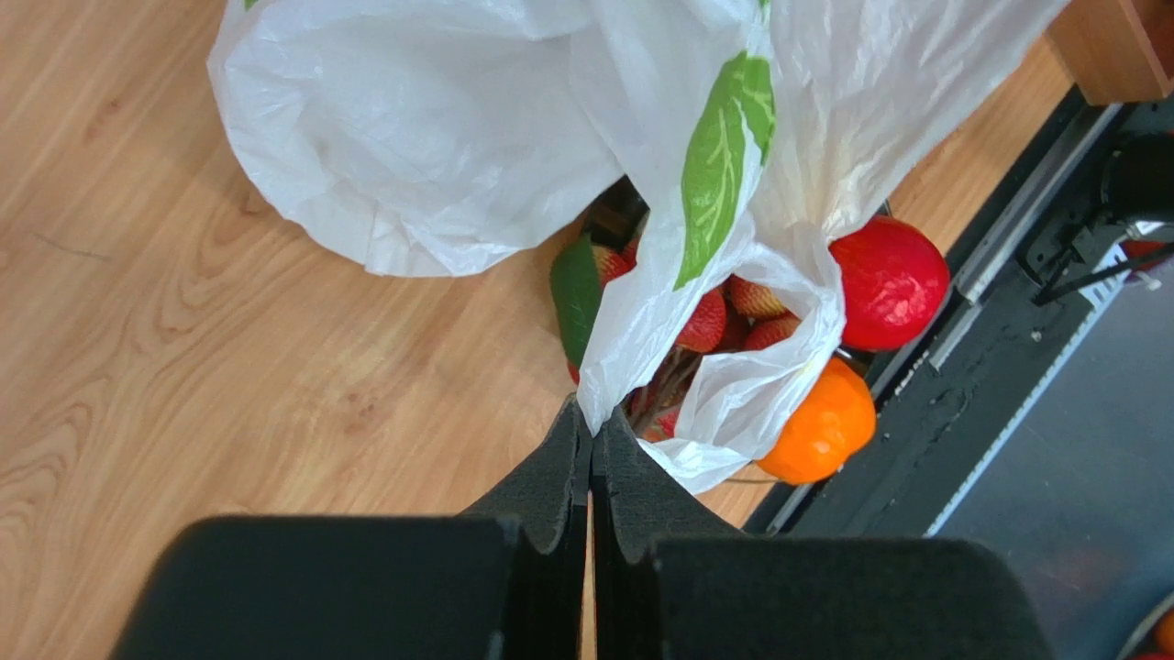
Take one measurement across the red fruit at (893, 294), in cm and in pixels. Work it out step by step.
True span ≈ 7.3 cm
Edges: (883, 215), (901, 345)
Span in pixels = √((901 - 883)² + (345 - 215)²) = 131 px
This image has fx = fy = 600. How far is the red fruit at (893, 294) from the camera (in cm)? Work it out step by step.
Depth = focal length × true span / span in pixels = 600 × 7.3 / 131 = 33.4 cm
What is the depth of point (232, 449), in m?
0.320
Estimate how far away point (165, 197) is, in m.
0.283
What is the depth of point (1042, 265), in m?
0.453
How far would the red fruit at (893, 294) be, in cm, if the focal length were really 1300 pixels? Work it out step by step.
Depth = focal length × true span / span in pixels = 1300 × 7.3 / 131 = 72.4 cm
